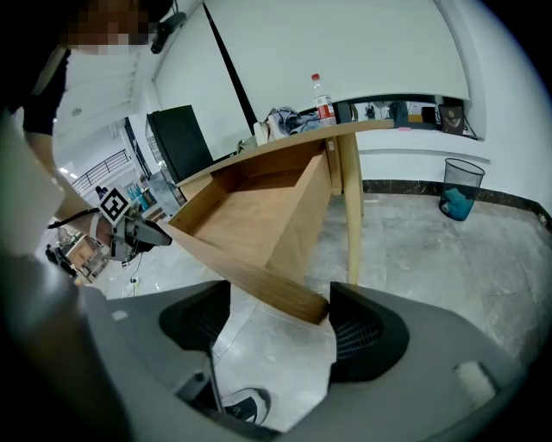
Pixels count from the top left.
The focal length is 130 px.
Hey, which is nearer the camera, point (376, 239) or point (206, 171)?
Answer:
Point (206, 171)
which is nearer, the table leg at (352, 207) or point (285, 322)
Answer:
The table leg at (352, 207)
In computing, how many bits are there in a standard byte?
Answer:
A standard byte has eight bits.
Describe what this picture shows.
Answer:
A gripper is in front of a wooden table with its empty drawer pulled open, while a person at the left holds another device, in a room with a grey tiled floor.
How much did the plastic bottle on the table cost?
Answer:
Can't tell from the photo.
Guess how far point (338, 243) is from the lens. Roughly is fine.
Answer:
52 centimeters
depth from camera for point (164, 192)
Roughly is fine.
Answer:
172 centimeters
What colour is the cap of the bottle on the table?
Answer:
The bottle's cap is red.
